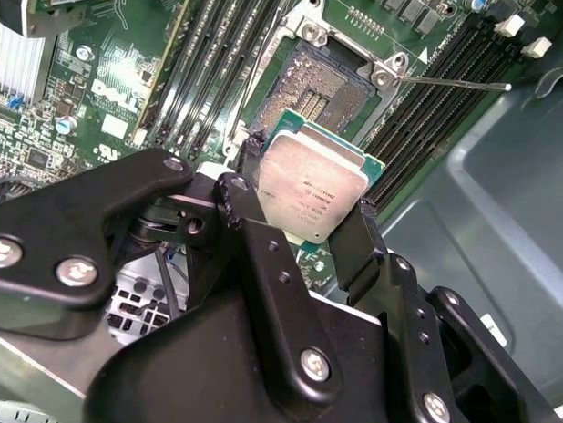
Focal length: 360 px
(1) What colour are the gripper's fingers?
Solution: The gripper's fingers are black.
(2) Find the depth of the point at x=39, y=242.
Solution: around 2.4 inches
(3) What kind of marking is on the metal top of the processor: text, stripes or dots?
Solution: Text
(4) quick q: the cpu located at x=314, y=195 under 10 inches from the cam? (Y/N)
Solution: Y
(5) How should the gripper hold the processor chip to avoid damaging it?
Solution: Hold it gently by its edges and avoid touching the contacts on its underside.
(6) What depth would a depth sensor at the camera report for the point at x=8, y=251?
Solution: around 2.3 inches
(7) Is the point at x=188, y=228 farther from the camera than the point at x=439, y=350, or is it the other way around?
Solution: the point at x=188, y=228
